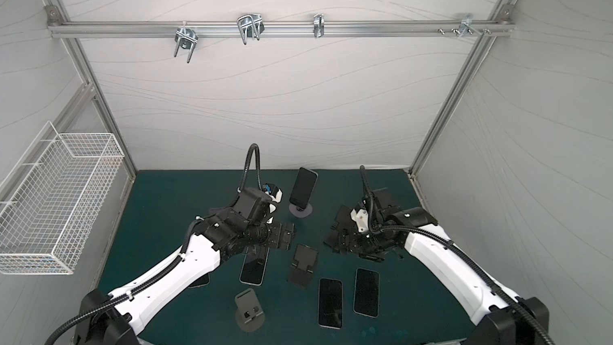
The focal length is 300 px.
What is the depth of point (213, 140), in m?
1.163
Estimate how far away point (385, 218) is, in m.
0.618
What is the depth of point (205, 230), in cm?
55.3
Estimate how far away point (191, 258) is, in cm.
50.2
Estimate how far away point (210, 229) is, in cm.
55.5
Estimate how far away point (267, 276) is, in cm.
94.4
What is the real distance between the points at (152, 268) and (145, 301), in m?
0.056
